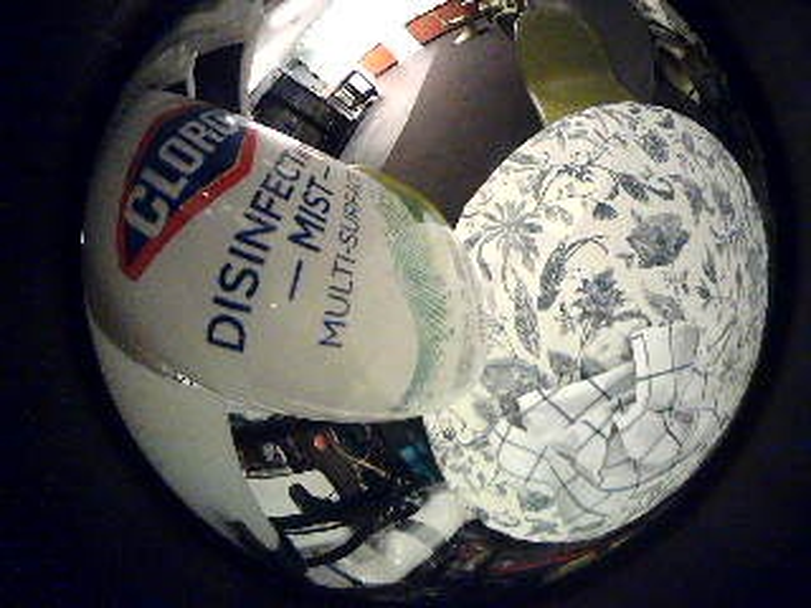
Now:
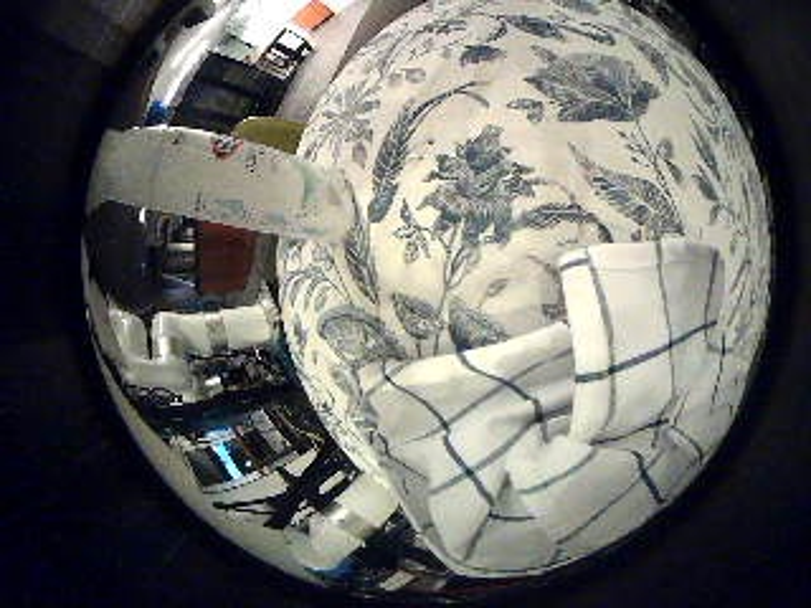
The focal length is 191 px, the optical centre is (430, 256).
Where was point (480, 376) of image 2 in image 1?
[596, 390]
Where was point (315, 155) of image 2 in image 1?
[480, 247]
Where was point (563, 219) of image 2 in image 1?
[633, 316]
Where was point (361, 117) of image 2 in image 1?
[527, 235]
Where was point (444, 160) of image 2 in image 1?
[586, 282]
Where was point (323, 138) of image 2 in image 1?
[488, 235]
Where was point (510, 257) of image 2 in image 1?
[611, 333]
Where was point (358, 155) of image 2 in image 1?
[527, 263]
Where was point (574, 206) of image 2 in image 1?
[638, 311]
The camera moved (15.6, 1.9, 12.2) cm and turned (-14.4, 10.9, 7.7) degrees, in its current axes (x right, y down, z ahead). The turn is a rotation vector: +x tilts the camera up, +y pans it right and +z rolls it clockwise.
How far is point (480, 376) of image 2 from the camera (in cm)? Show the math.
Match in image 1: (596, 390)
Lens distortion: too large to triangulate
Depth by eye: about 9.8 cm
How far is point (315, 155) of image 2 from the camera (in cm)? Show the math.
Match in image 1: (480, 247)
Lens distortion: too large to triangulate
Depth by eye: about 19.2 cm
